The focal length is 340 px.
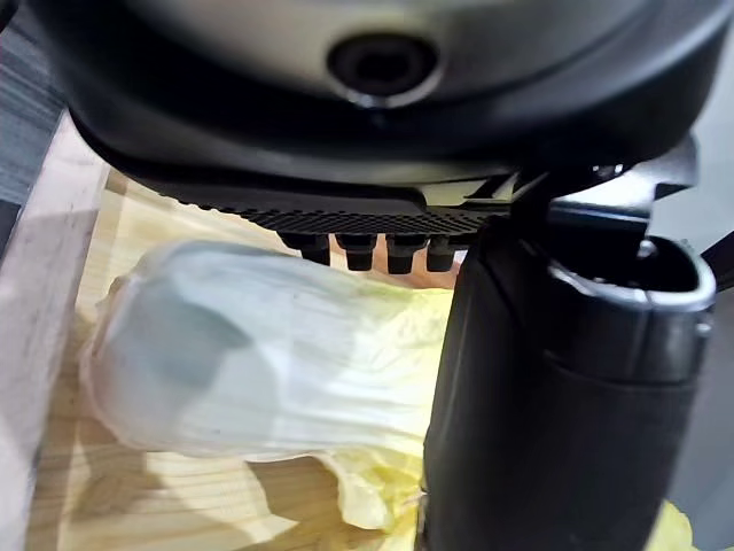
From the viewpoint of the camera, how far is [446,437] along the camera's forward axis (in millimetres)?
69

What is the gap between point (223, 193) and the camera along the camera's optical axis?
0.198 ft

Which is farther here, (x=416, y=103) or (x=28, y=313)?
(x=28, y=313)

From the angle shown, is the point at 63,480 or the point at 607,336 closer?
the point at 607,336

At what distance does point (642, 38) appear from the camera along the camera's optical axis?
1.44 inches

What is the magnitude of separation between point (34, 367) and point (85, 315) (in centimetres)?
3.5

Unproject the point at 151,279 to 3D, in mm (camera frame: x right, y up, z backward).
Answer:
(-70, 5, -103)

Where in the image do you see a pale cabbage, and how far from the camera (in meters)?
(229, 344), 0.108 meters

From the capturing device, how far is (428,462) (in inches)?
3.10

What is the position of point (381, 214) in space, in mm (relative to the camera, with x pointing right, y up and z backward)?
(0, 16, -69)

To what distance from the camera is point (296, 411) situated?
0.383ft

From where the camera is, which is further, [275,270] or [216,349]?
[275,270]

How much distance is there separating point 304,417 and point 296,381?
13 mm

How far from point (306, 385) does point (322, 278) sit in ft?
0.132

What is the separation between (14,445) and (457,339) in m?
0.104

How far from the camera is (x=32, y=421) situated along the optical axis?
3.24 inches

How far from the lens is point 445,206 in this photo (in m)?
0.064

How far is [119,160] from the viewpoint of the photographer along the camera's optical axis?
2.14 inches
